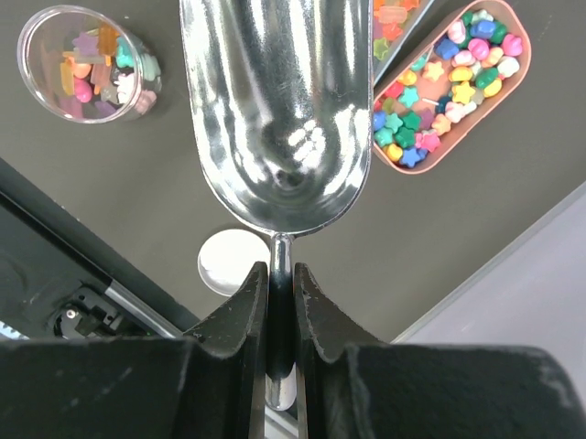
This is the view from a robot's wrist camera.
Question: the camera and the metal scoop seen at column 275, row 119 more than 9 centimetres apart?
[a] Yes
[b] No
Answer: a

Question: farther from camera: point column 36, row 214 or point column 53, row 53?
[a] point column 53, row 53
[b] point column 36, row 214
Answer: b

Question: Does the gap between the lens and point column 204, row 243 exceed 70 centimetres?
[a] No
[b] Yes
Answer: a

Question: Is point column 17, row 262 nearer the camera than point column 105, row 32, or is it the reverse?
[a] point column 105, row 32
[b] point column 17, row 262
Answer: a

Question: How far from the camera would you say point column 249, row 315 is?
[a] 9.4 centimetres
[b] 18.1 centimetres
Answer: a

